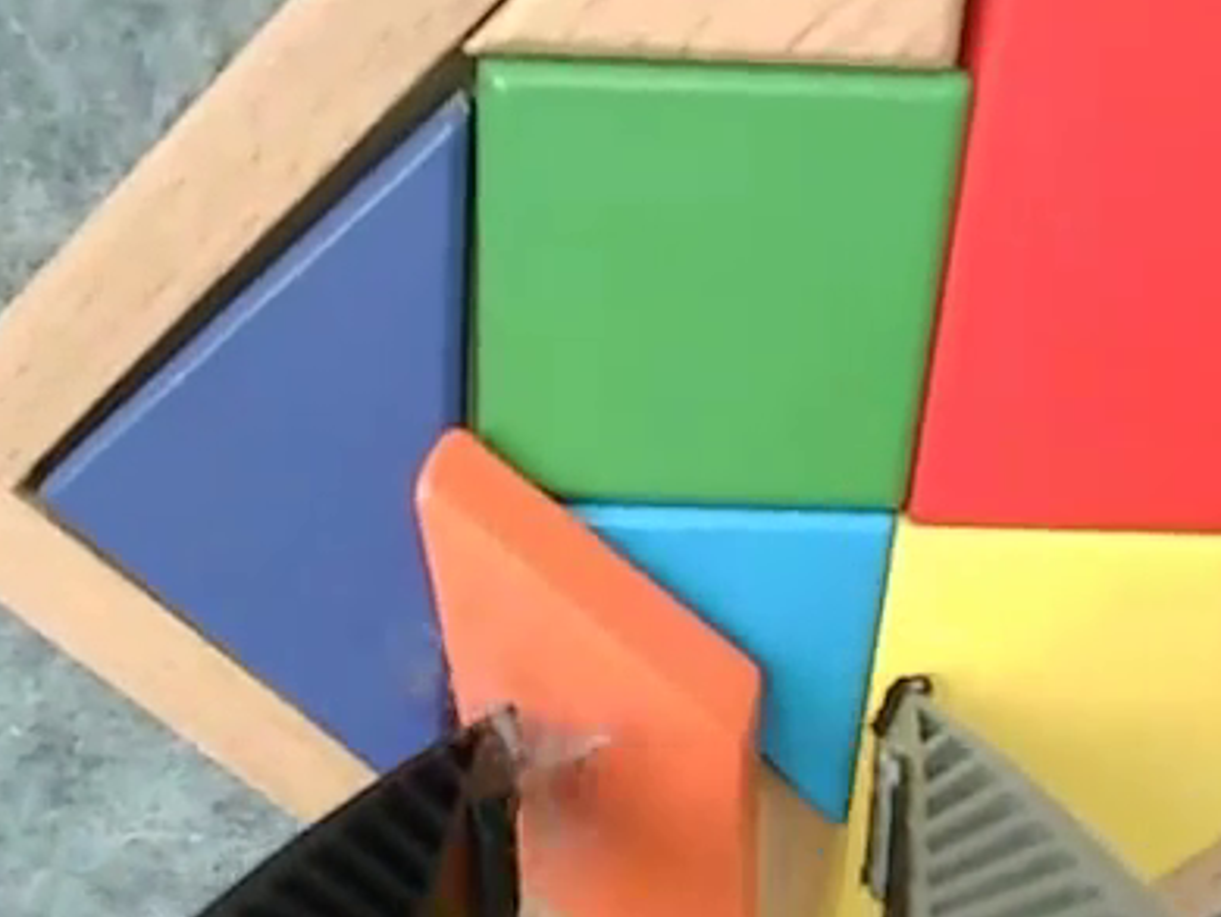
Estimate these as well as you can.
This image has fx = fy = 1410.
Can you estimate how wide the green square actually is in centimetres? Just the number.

3.5

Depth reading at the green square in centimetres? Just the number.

10.6

